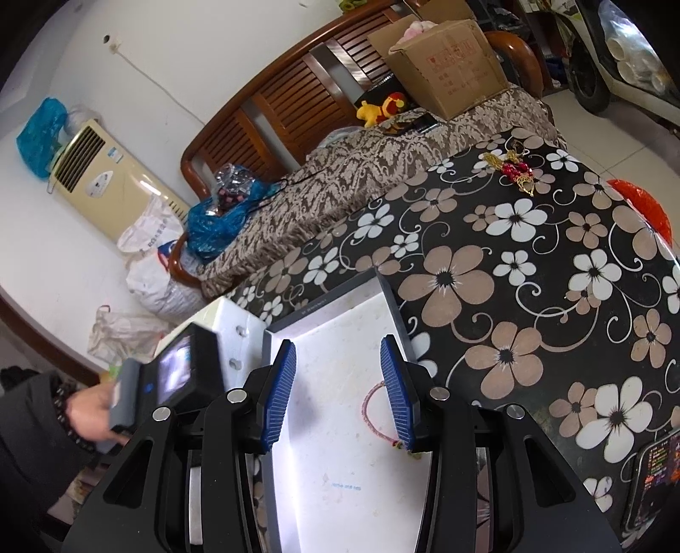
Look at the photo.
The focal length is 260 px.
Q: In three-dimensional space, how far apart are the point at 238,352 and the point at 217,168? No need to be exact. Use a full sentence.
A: The point at 238,352 and the point at 217,168 are 53 inches apart.
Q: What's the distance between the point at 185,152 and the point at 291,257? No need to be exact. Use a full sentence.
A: The direct distance between the point at 185,152 and the point at 291,257 works out to 53 inches.
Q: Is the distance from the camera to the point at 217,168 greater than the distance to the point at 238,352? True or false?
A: True
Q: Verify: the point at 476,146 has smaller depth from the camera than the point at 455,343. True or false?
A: False
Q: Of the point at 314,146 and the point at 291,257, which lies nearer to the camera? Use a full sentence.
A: The nearer to the camera, of the point at 314,146 and the point at 291,257, is the point at 291,257.
